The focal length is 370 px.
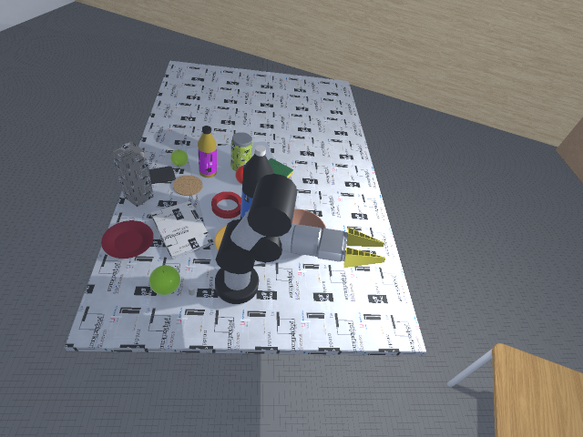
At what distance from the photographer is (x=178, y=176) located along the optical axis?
1.363 meters

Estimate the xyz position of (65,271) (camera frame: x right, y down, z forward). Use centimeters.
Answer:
(-122.2, 28.8, 202.1)

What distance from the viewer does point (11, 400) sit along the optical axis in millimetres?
1591

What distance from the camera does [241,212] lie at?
1201 mm

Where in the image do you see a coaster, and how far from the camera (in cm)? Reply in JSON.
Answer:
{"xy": [188, 185], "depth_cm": 133.1}

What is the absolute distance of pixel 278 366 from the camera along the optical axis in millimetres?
1845

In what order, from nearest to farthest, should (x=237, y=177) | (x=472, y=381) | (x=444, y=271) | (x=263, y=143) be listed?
(x=237, y=177)
(x=263, y=143)
(x=472, y=381)
(x=444, y=271)

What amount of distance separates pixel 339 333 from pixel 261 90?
1.273 m

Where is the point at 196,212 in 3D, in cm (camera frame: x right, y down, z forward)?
(-31.5, -2.0, 123.9)

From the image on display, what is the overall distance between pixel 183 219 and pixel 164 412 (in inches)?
38.30

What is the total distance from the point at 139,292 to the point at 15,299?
1.298m

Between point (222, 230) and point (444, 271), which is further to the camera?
point (444, 271)

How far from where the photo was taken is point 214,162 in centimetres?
134.2

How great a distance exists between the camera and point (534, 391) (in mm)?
1464

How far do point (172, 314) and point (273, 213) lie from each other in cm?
45.7

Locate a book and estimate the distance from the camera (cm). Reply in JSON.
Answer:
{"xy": [181, 229], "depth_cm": 118.3}

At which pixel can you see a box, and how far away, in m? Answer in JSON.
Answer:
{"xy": [133, 173], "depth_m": 1.144}

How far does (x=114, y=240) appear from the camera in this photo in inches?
44.63

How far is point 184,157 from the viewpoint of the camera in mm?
1366

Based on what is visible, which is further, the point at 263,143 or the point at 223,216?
the point at 263,143
